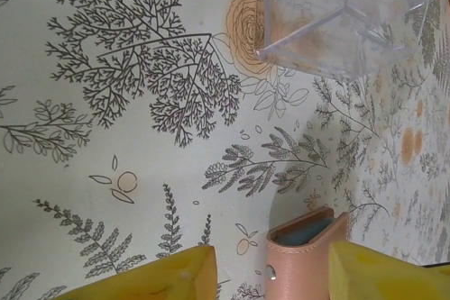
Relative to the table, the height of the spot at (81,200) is 0cm.
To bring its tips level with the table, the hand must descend 6cm.
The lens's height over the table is 11cm.
